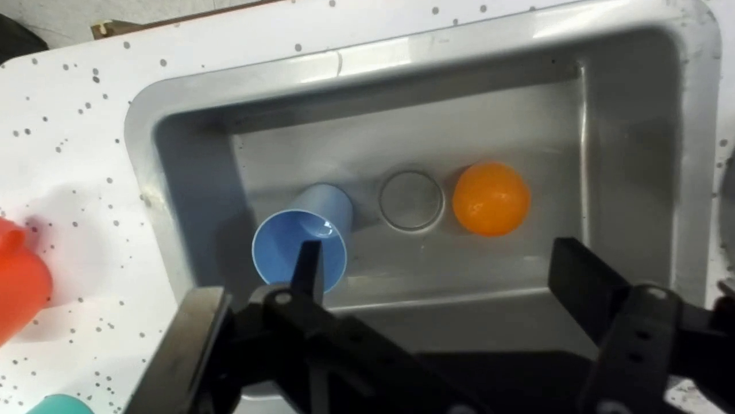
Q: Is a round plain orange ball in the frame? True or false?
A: True.
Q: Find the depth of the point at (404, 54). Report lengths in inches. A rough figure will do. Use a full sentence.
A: The point at (404, 54) sits 7 in from the camera.
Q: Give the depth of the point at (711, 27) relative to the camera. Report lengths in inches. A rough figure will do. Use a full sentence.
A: From where the picture was taken, the point at (711, 27) is about 6 in away.
